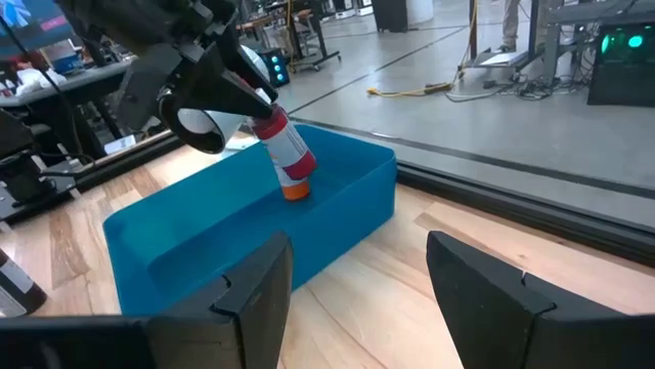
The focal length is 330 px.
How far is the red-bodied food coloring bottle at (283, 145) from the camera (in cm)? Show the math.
True size ≈ 3.2 cm
Edges: (271, 154), (298, 135)
Size in the image = √((298 - 271)² + (154 - 135)²) = 33 px
Distance = focal length · true size / size in the image = 330 · 3.2 / 33 = 32.0 cm
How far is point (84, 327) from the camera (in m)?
0.035
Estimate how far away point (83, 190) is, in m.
0.604
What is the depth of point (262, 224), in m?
0.382
